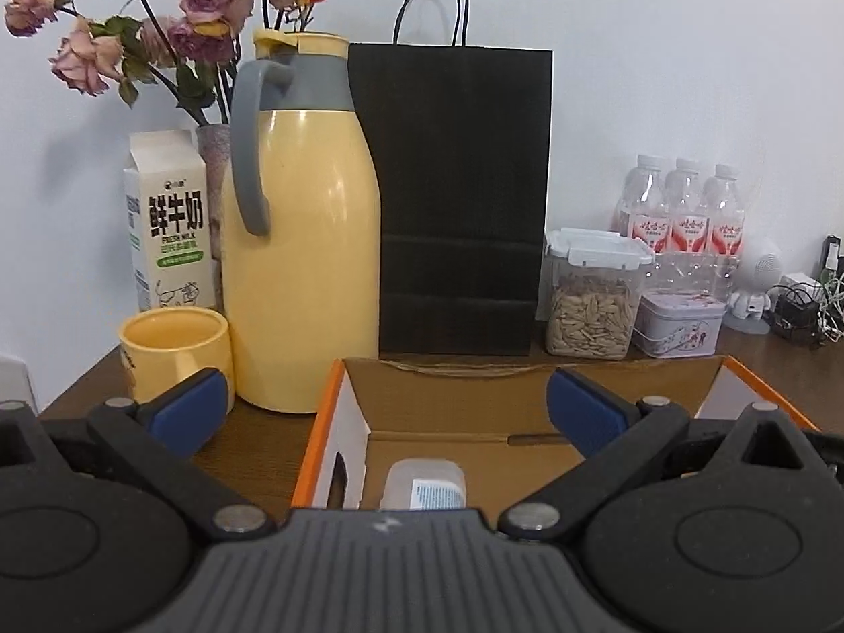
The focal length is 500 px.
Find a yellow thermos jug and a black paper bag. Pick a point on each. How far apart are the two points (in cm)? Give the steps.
Yellow thermos jug: at (300, 228), depth: about 37.5 cm
Black paper bag: at (453, 121), depth: about 49.7 cm
Offset in the image plane: about 17.4 cm
Depth offset = 49.7 - 37.5 = 12.2 cm
Distance = sqrt(offset in the image plane^2 + depth offset^2) = sqrt(17.4^2 + 12.2^2) = 21.3 cm
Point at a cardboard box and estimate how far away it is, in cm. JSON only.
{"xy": [382, 413], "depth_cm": 37.1}
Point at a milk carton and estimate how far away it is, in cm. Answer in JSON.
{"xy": [165, 170], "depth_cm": 45.2}
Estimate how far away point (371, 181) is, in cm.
41.5
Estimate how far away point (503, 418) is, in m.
0.37
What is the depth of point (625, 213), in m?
0.59
